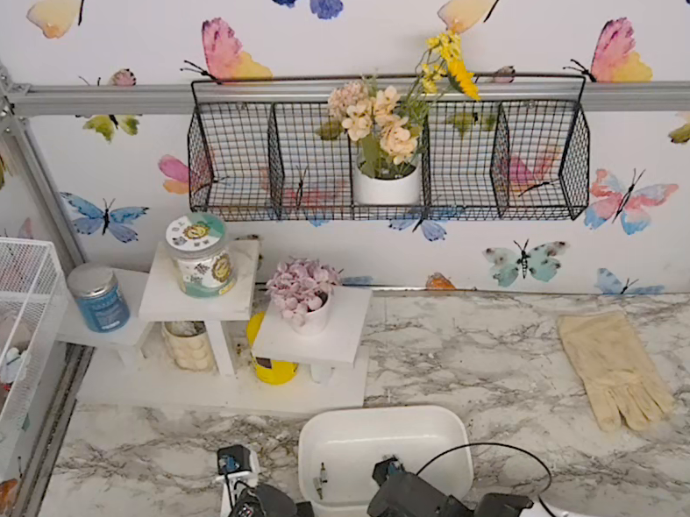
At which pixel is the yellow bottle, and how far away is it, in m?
(273, 372), 1.052 m
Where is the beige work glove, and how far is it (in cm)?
(623, 388), 108.9 cm
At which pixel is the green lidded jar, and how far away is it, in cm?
(206, 270), 87.0 cm
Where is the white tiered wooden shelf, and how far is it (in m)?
(175, 350), 1.065 m
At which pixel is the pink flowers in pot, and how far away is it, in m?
(302, 289), 0.884 m
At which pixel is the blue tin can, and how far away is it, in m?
(103, 305), 0.924 m
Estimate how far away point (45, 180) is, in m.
1.053
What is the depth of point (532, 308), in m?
1.215
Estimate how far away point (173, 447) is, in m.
1.029
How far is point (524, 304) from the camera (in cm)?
122.3
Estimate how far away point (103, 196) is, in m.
1.114
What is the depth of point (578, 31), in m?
0.916
